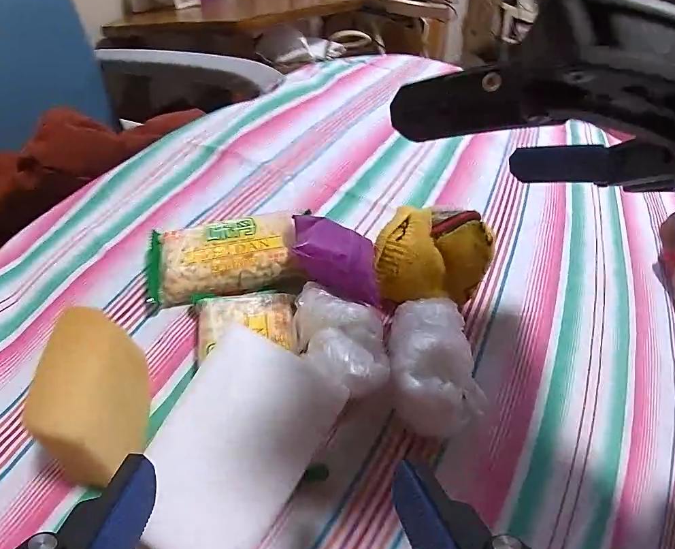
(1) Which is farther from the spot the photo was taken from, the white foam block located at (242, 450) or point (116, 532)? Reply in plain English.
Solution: Comparing point (116, 532) and the white foam block located at (242, 450), the more distant object is the white foam block located at (242, 450).
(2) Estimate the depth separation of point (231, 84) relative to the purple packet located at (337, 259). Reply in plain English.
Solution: The distance from the camera to point (231, 84) exceeds that to the purple packet located at (337, 259) by 36.6cm.
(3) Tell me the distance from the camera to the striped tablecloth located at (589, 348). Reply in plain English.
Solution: The striped tablecloth located at (589, 348) sits 23.6cm from the camera.
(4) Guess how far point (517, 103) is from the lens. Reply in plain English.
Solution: The depth of point (517, 103) is 9.5cm.
